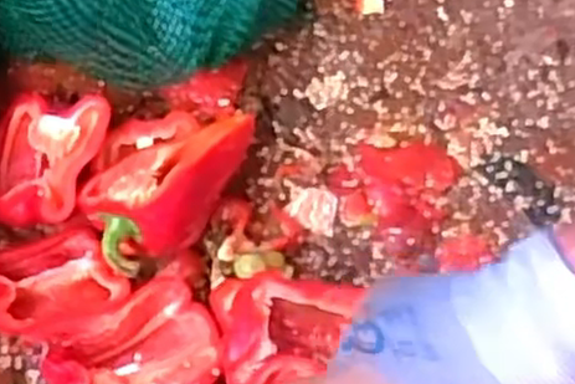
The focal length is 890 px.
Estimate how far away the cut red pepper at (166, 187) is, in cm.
57.8
